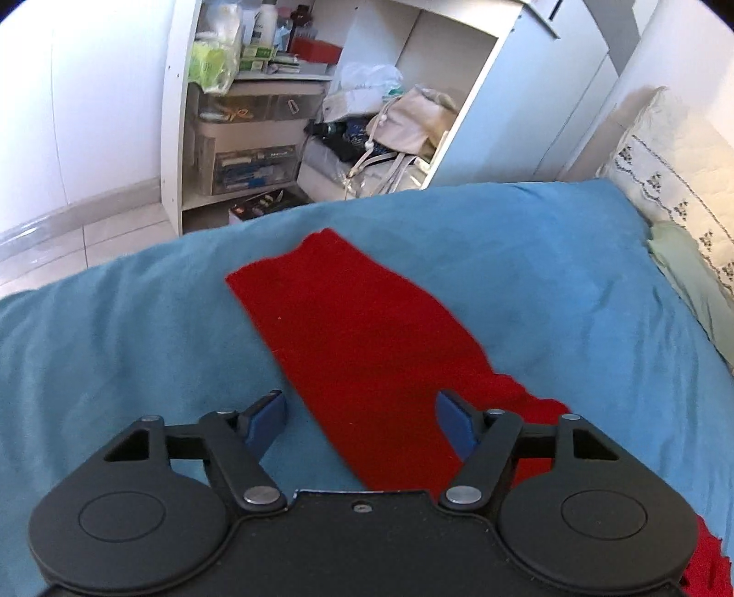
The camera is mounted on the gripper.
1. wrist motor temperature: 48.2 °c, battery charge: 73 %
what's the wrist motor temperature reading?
48.2 °c
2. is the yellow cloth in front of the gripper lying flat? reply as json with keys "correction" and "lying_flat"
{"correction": "the cloth is red, not yellow", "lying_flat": true}
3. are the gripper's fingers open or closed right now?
the gripper's fingers are open, with a gap between them.
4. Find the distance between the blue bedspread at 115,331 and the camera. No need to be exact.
I'd say 5 inches.
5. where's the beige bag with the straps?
it's on a shelf in the white cabinet, next to the clear plastic drawers.
